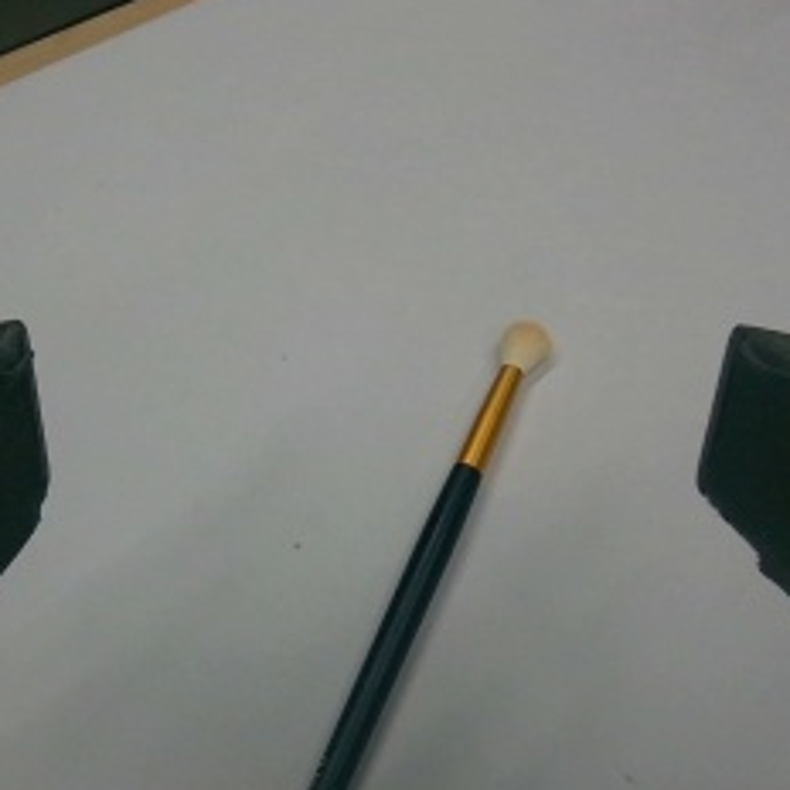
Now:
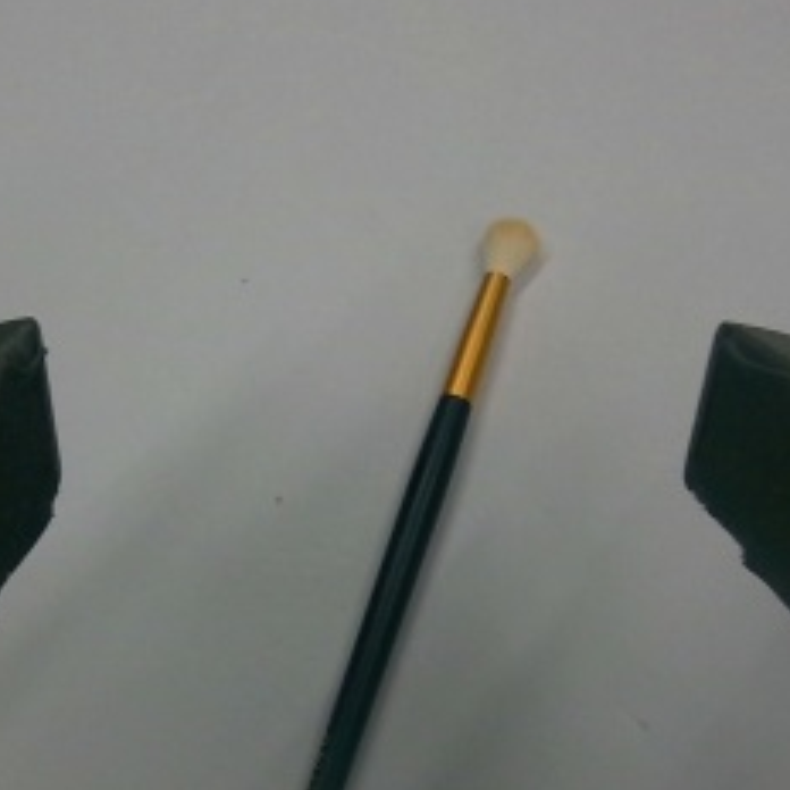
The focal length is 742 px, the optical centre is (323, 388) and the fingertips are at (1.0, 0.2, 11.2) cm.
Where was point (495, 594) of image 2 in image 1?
[495, 645]
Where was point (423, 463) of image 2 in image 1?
[433, 523]
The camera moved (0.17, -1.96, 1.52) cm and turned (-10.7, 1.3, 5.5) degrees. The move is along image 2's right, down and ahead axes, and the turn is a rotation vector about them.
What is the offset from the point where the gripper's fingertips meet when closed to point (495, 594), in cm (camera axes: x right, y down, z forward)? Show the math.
Match in image 1: (495, 645)
Lens distortion: small
With the camera's turn undone = (495, 645) rotated by (10.7, -1.3, -5.5) degrees = (487, 481)
Shift in y = 481 − 594 = -113 px
Pixels from centre = 481 − 388 = 93 px
Depth = (focal length × move down − pixels from centre × move ahead) / shift = (742 × (-1.96) − 93 × 1.52) / (-113) = (-1454.32 − 141.36) / (-113) = -1595.68 / (-113) = 14.1 cm
Right of the camera = (x − centre x) × depth / focal length = (495 − 323) × 14.1 / 742 = 3.3 cm
Down from the camera = (y − centre y) × depth / focal length = (594 − 388) × 14.1 / 742 = 3.9 cm
Offset = (right, down, depth) − fingertips = (3.3, 3.9, 14.1) − (1.0, 0.2, 11.2) = (2.3, 3.7, 2.9) cm
Is that point where the fingertips would close? no
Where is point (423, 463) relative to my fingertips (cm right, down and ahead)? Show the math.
Match in image 1: (433, 523)
Lens distortion: small
With the camera's turn undone = (433, 523) rotated by (10.7, -1.3, -5.5) degrees = (420, 373)
Shift in y = 373 − 463 = -90 px
Pixels from centre = 373 − 388 = -15 px
Depth = (focal length × move down − pixels from centre × move ahead) / shift = (742 × (-1.96) − (-15) × 1.52) / (-90) = (-1454.32 − (-22.8)) / (-90) = -1431.52 / (-90) = 15.9 cm
Right of the camera = (x − centre x) × depth / focal length = (423 − 323) × 15.9 / 742 = 2.1 cm
Down from the camera = (y − centre y) × depth / focal length = (463 − 388) × 15.9 / 742 = 1.6 cm
Offset = (right, down, depth) − fingertips = (2.1, 1.6, 15.9) − (1.0, 0.2, 11.2) = (1.1, 1.4, 4.7) cm
Is that point where the fingertips would close? no
